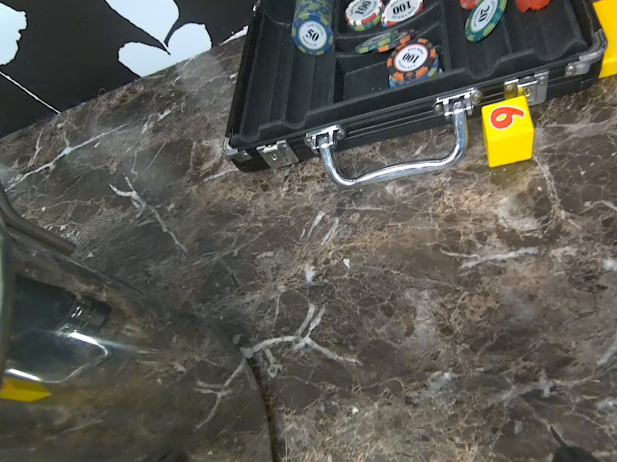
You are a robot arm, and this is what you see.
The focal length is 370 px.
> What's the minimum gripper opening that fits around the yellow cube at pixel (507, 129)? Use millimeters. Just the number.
30
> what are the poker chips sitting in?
They're in the open black case with the metal handle.
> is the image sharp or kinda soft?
It's a bit soft and grainy, though the main objects are still easy to make out.
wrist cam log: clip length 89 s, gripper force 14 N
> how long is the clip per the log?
The clip is 89 s long.
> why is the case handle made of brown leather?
It isn't leather, the handle is shiny silver metal.
